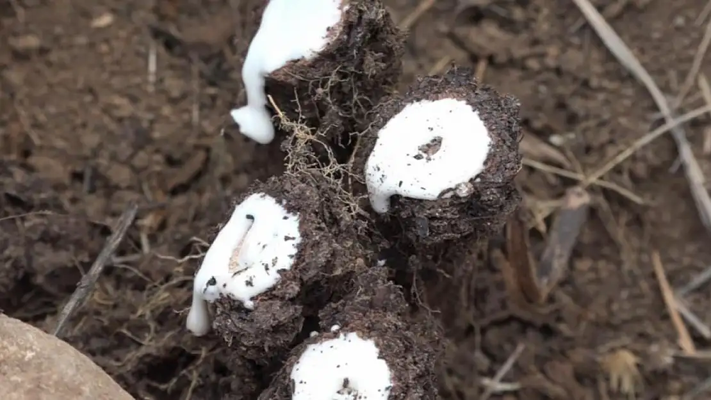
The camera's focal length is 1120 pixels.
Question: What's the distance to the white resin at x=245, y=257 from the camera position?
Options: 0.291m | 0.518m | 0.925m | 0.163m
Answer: 0.291m

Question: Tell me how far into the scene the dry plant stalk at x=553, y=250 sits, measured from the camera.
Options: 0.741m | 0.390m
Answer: 0.390m

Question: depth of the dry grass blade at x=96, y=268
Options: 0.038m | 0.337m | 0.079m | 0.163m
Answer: 0.337m

